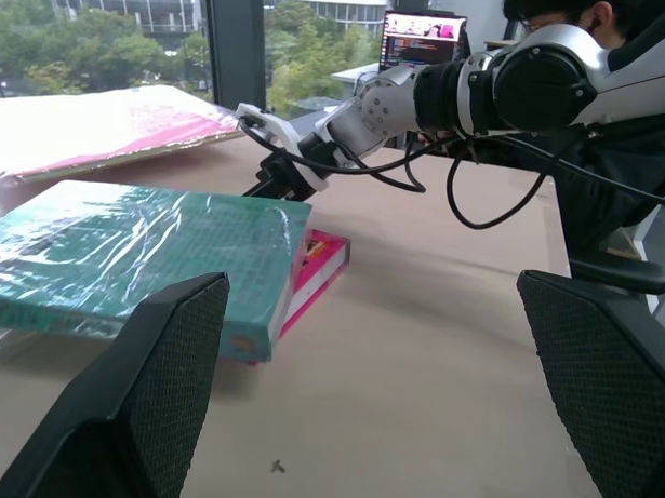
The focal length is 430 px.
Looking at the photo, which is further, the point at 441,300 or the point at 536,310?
the point at 441,300

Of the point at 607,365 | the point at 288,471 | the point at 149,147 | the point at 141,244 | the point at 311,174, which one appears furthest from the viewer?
the point at 149,147

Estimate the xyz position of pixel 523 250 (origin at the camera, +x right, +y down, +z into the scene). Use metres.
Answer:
(0.201, 0.001, 0.446)

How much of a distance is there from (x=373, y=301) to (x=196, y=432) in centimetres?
28.2

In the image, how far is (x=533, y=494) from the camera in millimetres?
219

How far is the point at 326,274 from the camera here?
0.369 m

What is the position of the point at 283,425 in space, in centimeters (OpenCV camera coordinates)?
(-2.8, 10.3, 24.8)

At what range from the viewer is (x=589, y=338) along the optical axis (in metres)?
0.074

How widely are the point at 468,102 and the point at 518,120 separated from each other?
0.041 metres

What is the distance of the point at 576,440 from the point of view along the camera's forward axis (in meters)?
0.077

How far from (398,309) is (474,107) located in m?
0.169

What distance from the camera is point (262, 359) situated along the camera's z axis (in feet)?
0.819

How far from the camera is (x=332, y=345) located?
0.308 m

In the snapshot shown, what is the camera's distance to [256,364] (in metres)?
0.287

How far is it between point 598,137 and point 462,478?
0.247m

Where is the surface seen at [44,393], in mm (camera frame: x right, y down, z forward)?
(-174, 88, 256)

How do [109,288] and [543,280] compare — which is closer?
[543,280]

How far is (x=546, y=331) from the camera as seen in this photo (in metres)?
0.091

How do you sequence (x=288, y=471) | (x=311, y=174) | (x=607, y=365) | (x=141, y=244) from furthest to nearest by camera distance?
1. (x=311, y=174)
2. (x=141, y=244)
3. (x=288, y=471)
4. (x=607, y=365)

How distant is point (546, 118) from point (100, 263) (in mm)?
322

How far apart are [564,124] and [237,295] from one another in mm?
251

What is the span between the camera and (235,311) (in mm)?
250

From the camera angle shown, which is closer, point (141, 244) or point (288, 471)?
point (288, 471)
